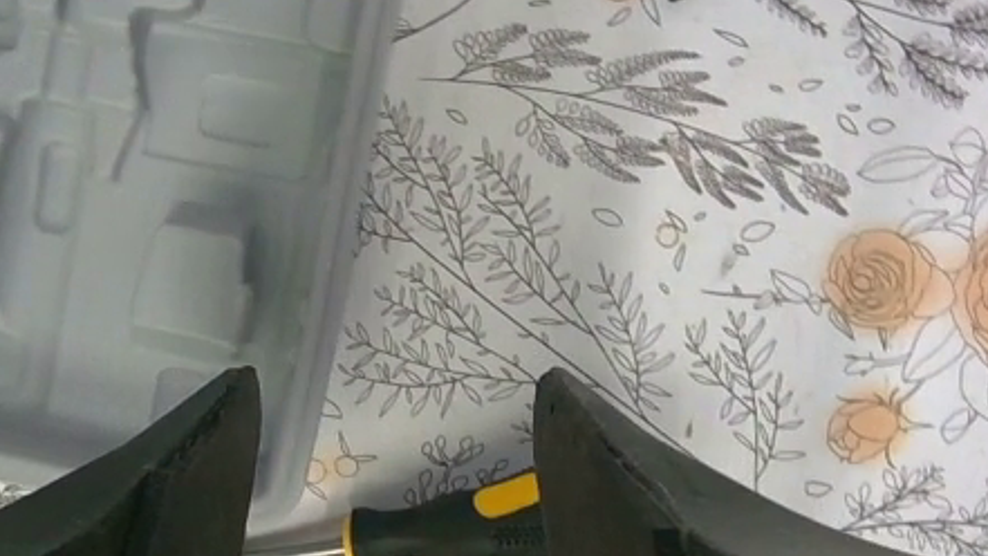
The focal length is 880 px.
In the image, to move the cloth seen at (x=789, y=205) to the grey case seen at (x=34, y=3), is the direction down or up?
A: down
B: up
B
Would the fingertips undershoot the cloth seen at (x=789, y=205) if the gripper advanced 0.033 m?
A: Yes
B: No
A
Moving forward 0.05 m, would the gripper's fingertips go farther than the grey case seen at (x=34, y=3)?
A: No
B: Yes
A
